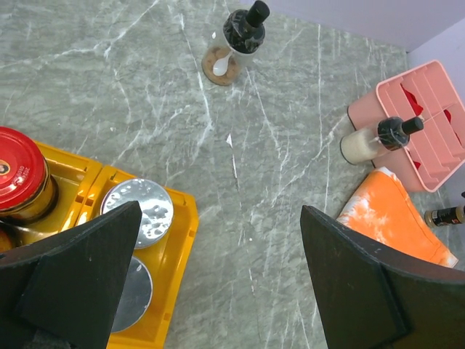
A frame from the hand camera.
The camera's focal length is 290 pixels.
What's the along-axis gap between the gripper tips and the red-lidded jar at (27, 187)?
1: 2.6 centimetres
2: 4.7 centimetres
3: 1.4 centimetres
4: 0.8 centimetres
2: 4.7 centimetres
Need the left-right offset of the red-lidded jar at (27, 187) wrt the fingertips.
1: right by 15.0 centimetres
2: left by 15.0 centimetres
2: left by 15.0 centimetres
